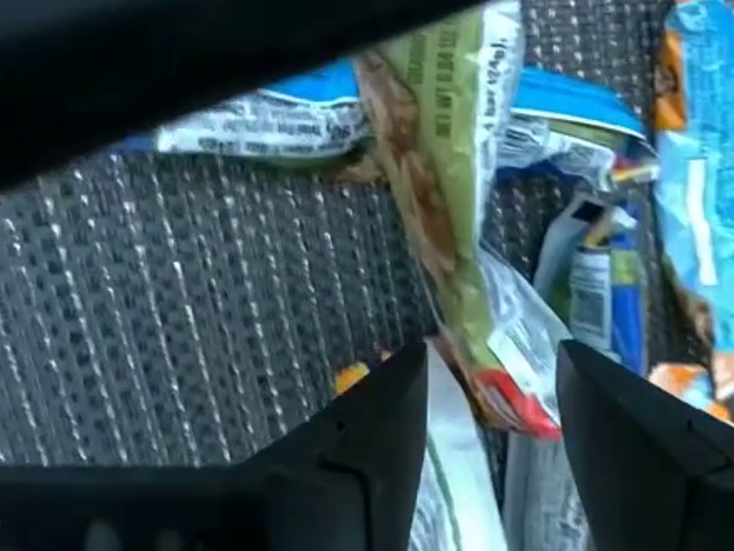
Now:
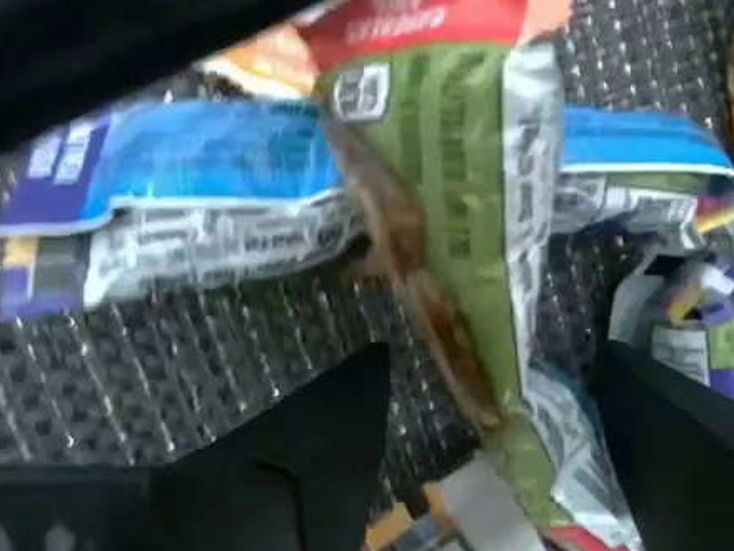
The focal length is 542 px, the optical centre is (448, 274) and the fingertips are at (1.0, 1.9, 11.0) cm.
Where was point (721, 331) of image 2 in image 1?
[622, 256]
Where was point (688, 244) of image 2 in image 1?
[604, 188]
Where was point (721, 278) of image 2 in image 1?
[626, 215]
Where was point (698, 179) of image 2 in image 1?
[615, 137]
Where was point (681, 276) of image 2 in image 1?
[599, 219]
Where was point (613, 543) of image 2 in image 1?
[527, 390]
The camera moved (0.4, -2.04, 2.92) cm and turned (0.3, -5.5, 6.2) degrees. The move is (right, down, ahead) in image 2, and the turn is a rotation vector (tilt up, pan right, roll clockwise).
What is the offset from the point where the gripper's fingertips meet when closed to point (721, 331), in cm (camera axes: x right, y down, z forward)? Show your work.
Same point in image 1: (622, 256)
Lens distortion: small
Corrected for the turn = (622, 256) rotated by (-0.3, 5.5, -6.2) degrees = (678, 236)
Shift in y = 236 - 331 = -95 px
Pixels from centre = 236 - 274 = -38 px
Depth = (focal length * move down - pixels from centre * move ahead) / shift = (542 * (-2.04) - (-38) * 2.92) / (-95) = (-1105.68 - (-110.96)) / (-95) = -994.72 / (-95) = 10.5 cm
Right of the camera = (x - centre x) * depth / focal length = (721 - 448) * 10.5 / 542 = 5.3 cm
Down from the camera = (y - centre y) * depth / focal length = (331 - 274) * 10.5 / 542 = 1.1 cm
From the fingertips = (right, down, depth) - fingertips = (5.3, 1.1, 10.5) - (1.0, 1.9, 11.0) = (4.3, -0.8, -0.5) cm
Is that point where the fingertips would close? maybe
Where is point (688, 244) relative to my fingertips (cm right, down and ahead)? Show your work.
Same point in image 1: (604, 188)
Lens distortion: small
Corrected for the turn = (604, 188) rotated by (-0.3, 5.5, -6.2) degrees = (651, 168)
Shift in y = 168 - 244 = -76 px
Pixels from centre = 168 - 274 = -106 px
Depth = (focal length * move down - pixels from centre * move ahead) / shift = (542 * (-2.04) - (-106) * 2.92) / (-76) = (-1105.68 - (-309.52)) / (-76) = -796.16 / (-76) = 10.5 cm
Right of the camera = (x - centre x) * depth / focal length = (688 - 448) * 10.5 / 542 = 4.6 cm
Down from the camera = (y - centre y) * depth / focal length = (244 - 274) * 10.5 / 542 = -0.6 cm
From the fingertips = (right, down, depth) - fingertips = (4.6, -0.6, 10.5) - (1.0, 1.9, 11.0) = (3.6, -2.5, -0.5) cm
Is that point where the fingertips would close? no
